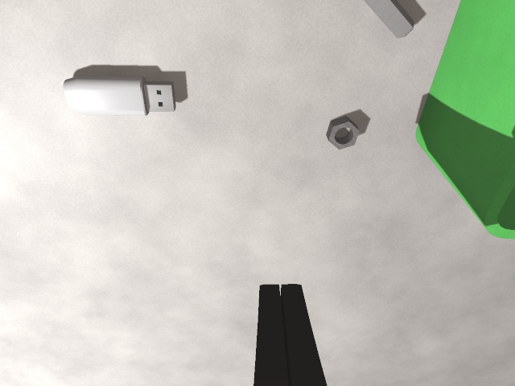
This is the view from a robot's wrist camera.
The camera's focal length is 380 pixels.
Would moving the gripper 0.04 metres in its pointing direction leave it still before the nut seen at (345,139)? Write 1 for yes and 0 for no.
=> 1
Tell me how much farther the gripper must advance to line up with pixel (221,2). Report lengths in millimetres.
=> About 76 millimetres.
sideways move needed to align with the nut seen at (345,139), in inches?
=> Right: 1.4 inches.
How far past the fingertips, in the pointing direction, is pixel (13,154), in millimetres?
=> About 76 millimetres.
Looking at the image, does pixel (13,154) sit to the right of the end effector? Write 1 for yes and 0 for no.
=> 0
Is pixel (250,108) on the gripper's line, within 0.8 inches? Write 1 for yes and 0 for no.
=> 0
